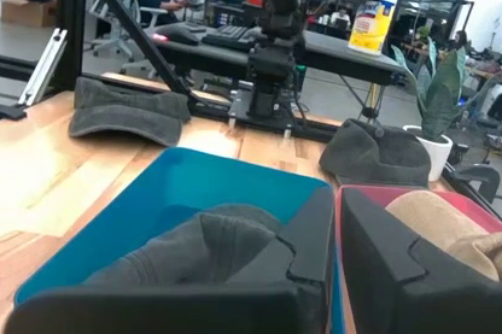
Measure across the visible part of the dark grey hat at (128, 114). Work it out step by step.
True size ≈ 15.9 cm
Endpoints: (75, 106), (181, 123)
Apparent size = sqrt((181 - 75)^2 + (123 - 106)^2) = 107 px
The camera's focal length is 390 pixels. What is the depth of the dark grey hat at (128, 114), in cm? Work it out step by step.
Depth = focal length * true size / apparent size = 390 * 15.9 / 107 = 58.0 cm
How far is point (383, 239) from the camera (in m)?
0.07
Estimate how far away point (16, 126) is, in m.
0.53
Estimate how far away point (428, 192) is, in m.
0.41
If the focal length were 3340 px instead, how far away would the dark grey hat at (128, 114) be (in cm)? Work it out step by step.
Depth = focal length * true size / apparent size = 3340 * 15.9 / 107 = 496.3 cm
